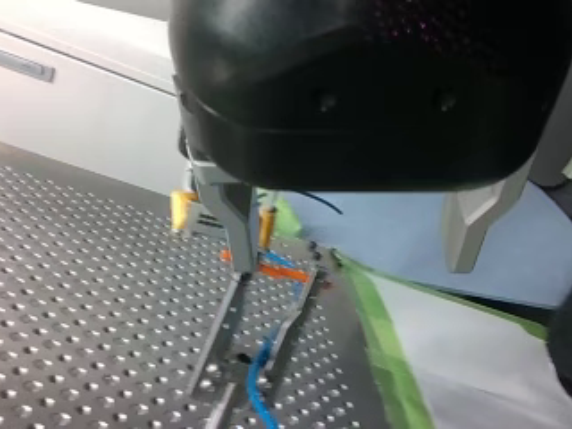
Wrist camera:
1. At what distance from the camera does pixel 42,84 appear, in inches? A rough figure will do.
40
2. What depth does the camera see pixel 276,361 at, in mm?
196
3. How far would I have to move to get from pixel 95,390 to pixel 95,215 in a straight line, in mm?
243
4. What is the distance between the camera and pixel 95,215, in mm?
535
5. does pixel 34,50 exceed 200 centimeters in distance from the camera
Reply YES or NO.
NO
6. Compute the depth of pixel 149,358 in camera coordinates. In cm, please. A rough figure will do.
37
